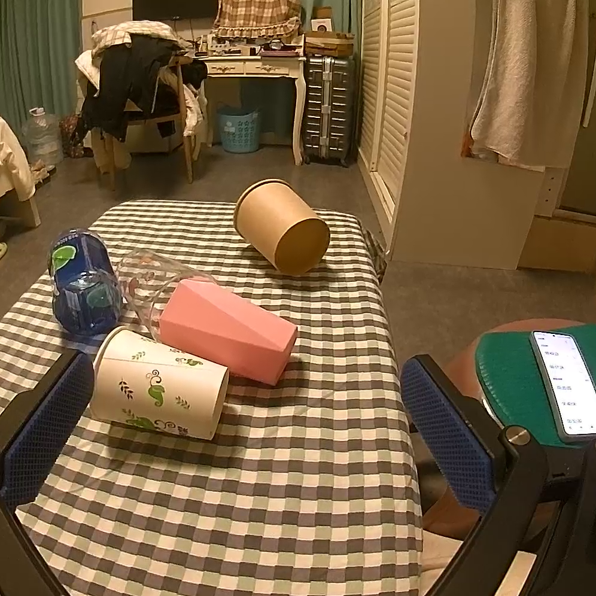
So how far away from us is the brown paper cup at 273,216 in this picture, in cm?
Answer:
That's 39.6 cm.
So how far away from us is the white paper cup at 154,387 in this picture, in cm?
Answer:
That's 21.4 cm.
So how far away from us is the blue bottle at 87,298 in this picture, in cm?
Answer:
That's 30.7 cm.
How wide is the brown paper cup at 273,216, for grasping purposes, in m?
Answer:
Something like 0.073 m.
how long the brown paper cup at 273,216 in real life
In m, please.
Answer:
My estimate is 0.118 m.
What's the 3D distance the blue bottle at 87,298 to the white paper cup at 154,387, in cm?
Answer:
Roughly 13.3 cm.
